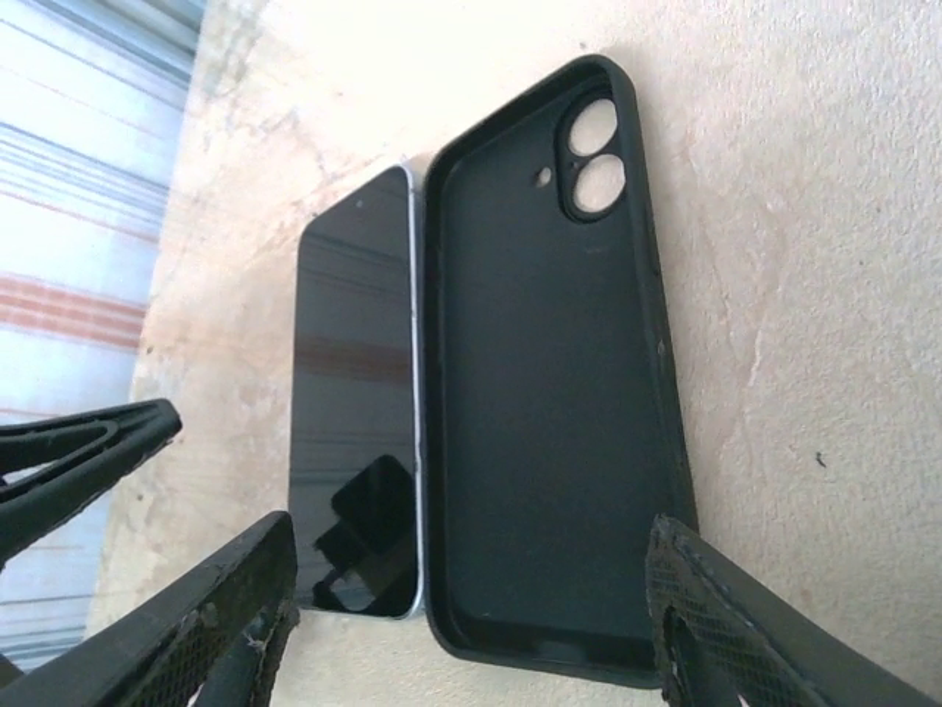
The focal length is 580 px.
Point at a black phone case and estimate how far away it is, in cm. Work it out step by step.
Location: (557, 457)
Endpoints: (554, 74), (562, 672)
Size in pixels = sqrt((562 - 554)^2 + (672 - 74)^2) = 598 px
Actual size: about 15.0 cm
Depth = focal length * actual size / size in pixels = 580 * 15.0 / 598 = 14.5 cm
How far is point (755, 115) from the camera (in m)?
0.13
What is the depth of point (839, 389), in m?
0.11
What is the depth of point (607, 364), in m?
0.14
